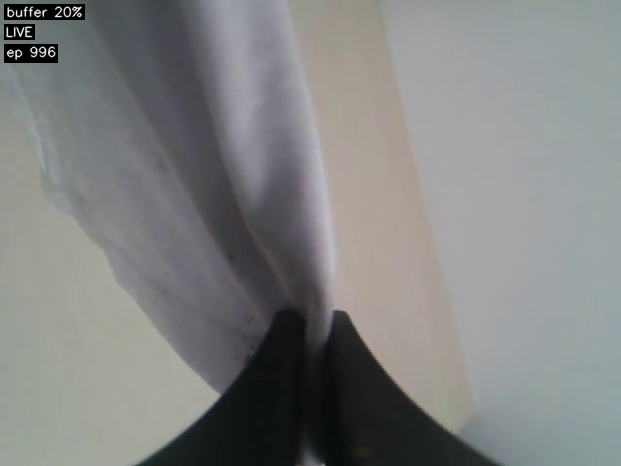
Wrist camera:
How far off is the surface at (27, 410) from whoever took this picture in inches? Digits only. 13
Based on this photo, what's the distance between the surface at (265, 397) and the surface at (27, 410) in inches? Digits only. 14
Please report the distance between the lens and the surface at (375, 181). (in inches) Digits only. 23
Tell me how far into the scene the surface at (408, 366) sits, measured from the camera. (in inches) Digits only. 24
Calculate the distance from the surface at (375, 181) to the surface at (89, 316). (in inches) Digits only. 13
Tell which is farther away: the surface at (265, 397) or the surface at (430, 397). surface at (430, 397)
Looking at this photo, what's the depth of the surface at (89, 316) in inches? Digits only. 14
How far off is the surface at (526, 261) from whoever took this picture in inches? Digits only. 20
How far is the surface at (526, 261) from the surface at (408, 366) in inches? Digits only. 8
